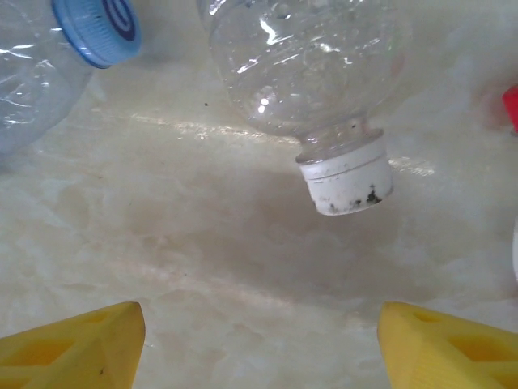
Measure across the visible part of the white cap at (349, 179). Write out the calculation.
Physical size ≈ 2.9 cm
Edges: (311, 196), (389, 162)
Size in the image = √((389 - 311)² + (196 - 162)²) = 85 px
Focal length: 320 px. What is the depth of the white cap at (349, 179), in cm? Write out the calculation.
Depth = focal length · physical size / size in the image = 320 · 2.9 / 85 = 10.9 cm
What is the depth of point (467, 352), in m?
0.071
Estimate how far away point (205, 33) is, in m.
0.144
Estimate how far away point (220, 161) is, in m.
0.158
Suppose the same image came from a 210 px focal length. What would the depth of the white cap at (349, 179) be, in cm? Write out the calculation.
Depth = focal length · physical size / size in the image = 210 · 2.9 / 85 = 7.2 cm
